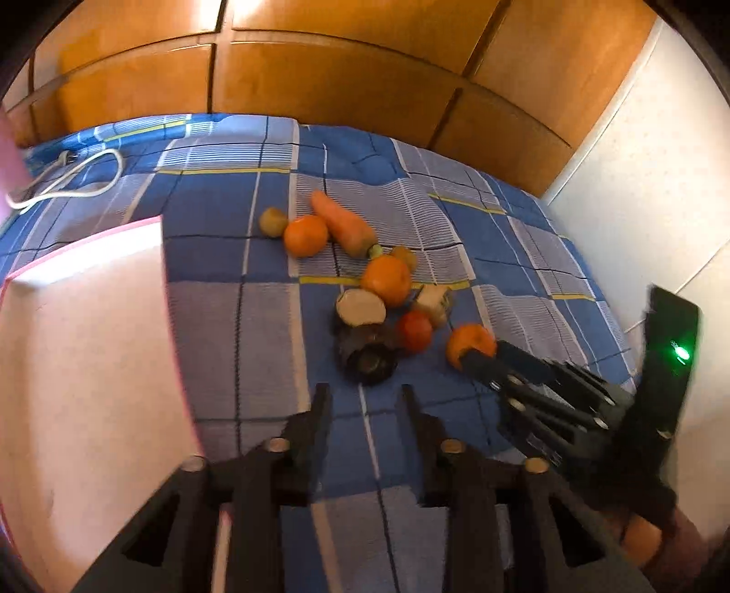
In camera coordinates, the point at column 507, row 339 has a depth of 23.9cm.
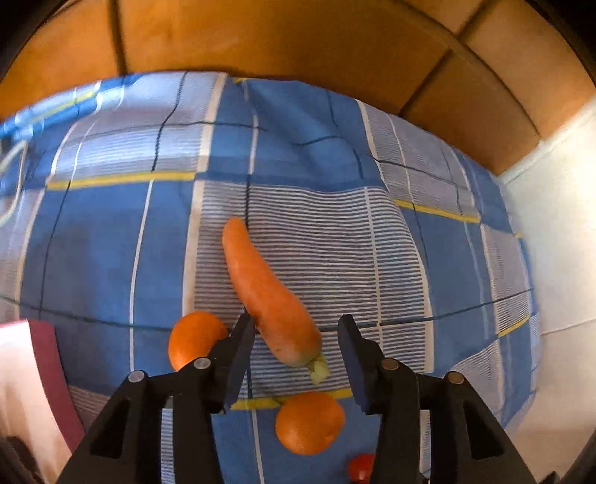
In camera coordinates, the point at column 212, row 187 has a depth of 15.2cm.
